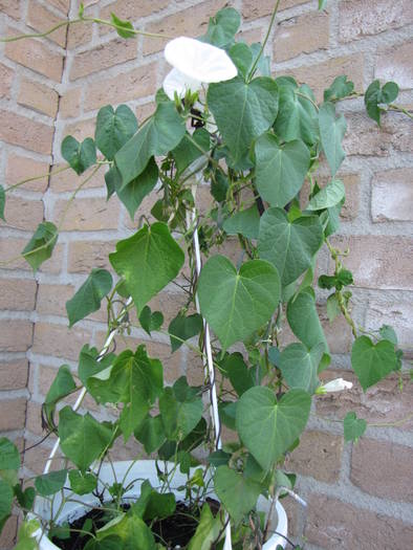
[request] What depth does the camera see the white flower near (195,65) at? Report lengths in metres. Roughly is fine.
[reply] about 0.92 metres
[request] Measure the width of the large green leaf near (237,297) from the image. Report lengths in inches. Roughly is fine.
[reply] about 4 inches
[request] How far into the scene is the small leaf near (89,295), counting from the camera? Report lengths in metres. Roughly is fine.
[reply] about 1.18 metres
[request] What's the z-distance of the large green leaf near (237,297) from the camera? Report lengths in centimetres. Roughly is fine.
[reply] about 94 centimetres
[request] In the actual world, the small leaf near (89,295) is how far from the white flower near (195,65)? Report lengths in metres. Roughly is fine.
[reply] about 0.44 metres
